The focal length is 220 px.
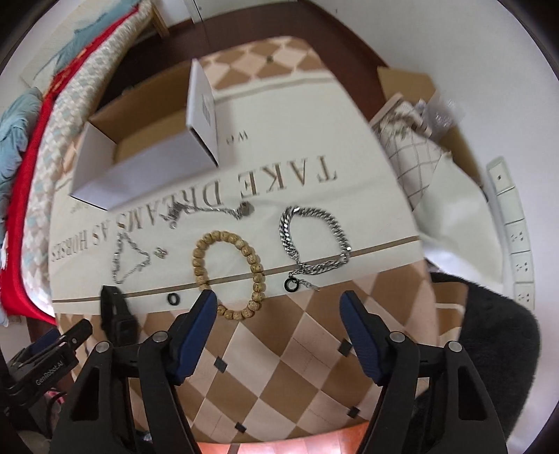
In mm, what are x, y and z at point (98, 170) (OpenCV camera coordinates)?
(-245, -91, 207)

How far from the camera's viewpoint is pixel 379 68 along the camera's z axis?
45.7cm

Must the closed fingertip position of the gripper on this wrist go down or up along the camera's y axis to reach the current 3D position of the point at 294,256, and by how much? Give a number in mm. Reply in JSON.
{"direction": "up", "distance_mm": 20}

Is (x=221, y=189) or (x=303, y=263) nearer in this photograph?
(x=303, y=263)

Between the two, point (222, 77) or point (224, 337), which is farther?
point (222, 77)

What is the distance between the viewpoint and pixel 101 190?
0.598 feet

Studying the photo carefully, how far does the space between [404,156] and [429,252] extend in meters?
0.25

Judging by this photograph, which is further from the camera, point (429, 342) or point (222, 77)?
point (222, 77)

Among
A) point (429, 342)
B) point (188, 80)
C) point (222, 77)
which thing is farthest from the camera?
point (222, 77)

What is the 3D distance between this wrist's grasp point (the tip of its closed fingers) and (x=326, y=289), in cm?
7.0

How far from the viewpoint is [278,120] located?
0.724 feet

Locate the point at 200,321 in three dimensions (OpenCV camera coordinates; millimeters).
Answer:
(-36, 39, 91)

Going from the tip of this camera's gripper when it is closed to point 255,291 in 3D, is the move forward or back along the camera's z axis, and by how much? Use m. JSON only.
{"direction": "forward", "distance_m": 0.059}

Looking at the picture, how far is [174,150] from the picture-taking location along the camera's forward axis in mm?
169

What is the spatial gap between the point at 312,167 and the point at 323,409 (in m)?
0.25

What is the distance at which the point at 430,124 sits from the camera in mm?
495

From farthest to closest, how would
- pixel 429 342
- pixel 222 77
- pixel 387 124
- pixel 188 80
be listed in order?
pixel 387 124 > pixel 222 77 > pixel 188 80 > pixel 429 342

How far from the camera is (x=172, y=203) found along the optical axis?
0.21m

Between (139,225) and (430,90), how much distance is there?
856 mm

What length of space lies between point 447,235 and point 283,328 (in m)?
0.48

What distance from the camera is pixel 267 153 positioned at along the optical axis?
21.3 centimetres

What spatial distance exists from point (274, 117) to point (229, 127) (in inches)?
2.12

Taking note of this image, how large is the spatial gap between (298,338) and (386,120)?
1.921 feet

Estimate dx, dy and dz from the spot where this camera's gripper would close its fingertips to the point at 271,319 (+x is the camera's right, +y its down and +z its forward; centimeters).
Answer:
(-0.7, 3.7, 5.5)

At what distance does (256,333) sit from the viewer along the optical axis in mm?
183

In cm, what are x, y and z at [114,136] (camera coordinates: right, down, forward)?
(-25.1, -15.5, 23.2)

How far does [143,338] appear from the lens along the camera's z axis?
19.1cm
